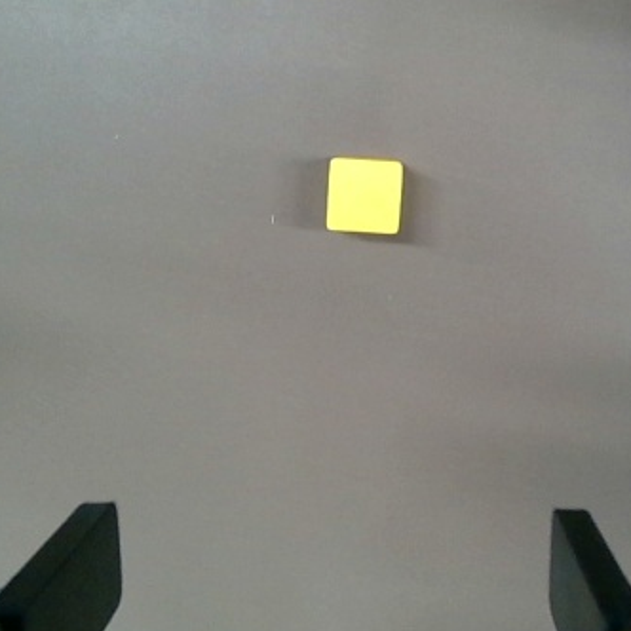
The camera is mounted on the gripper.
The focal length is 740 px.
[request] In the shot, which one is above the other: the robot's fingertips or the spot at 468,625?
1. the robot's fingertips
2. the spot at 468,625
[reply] 1
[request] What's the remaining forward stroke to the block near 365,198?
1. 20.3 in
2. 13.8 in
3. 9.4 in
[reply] 2
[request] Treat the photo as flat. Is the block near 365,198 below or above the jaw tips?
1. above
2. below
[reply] 1
